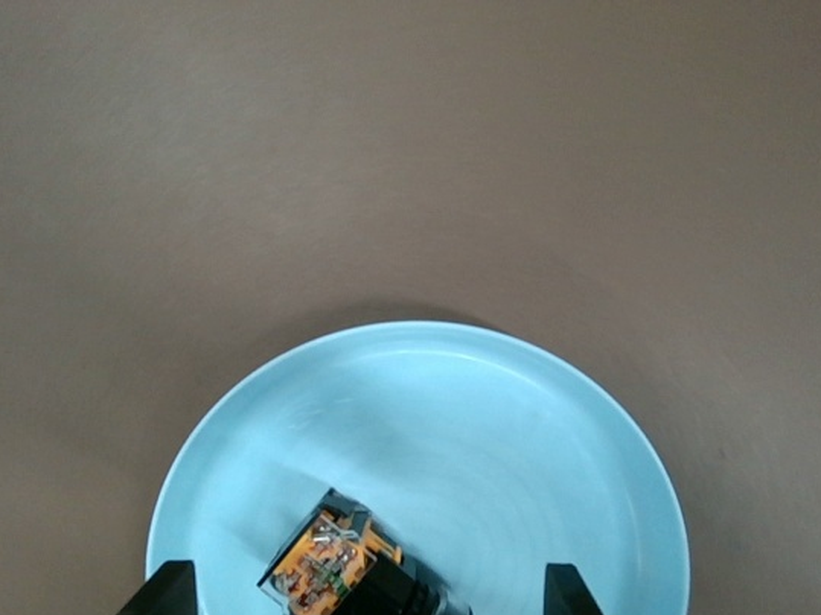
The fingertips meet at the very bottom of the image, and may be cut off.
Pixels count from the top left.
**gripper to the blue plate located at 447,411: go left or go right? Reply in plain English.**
Easy: right.

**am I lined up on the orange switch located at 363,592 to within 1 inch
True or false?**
True

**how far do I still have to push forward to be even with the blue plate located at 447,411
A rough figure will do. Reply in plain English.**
Roughly 2 inches ahead of the tips.

